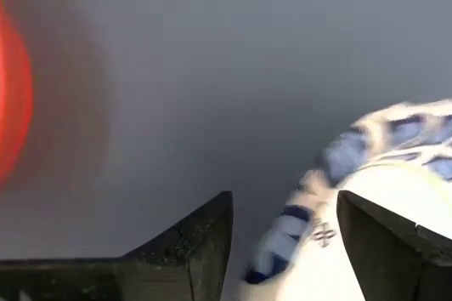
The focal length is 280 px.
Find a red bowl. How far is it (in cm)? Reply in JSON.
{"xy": [8, 62], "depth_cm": 8.8}
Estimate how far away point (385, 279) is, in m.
0.074
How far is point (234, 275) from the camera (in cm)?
14.2
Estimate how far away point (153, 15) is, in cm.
11.1
